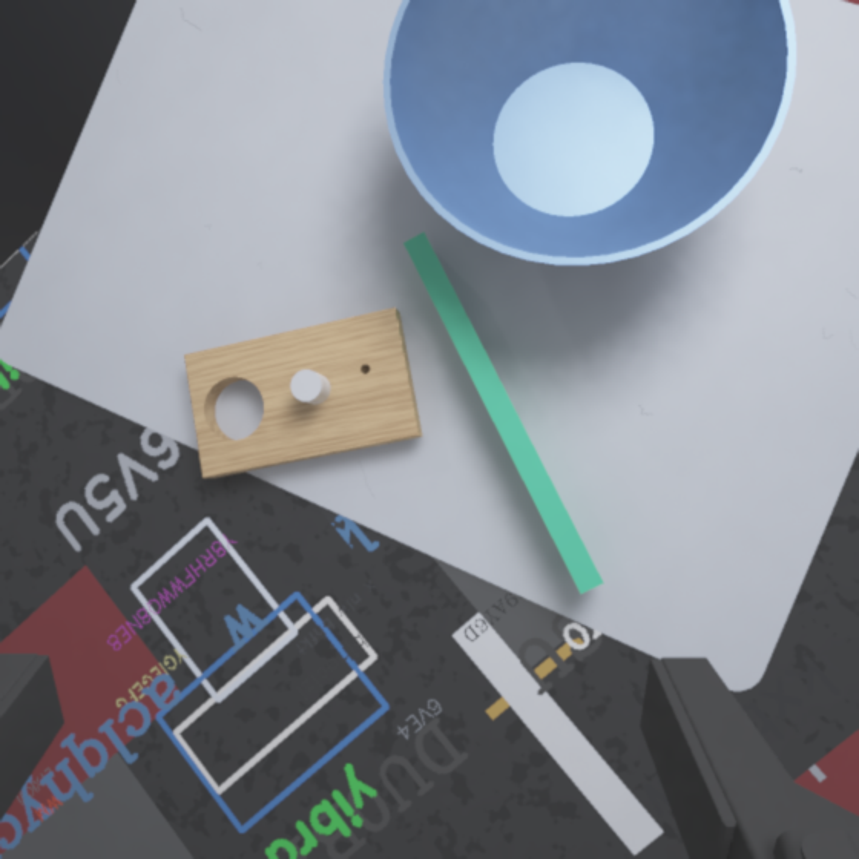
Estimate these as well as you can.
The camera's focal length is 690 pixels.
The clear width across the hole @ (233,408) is 2.9 cm.
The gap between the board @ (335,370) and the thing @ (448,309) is 1.6 cm.
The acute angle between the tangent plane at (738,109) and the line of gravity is 32°.
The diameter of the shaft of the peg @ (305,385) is 1.3 cm.
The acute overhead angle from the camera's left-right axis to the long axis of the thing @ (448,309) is 64°.
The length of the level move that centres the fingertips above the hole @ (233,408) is 12.3 cm.
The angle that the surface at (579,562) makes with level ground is 0°.
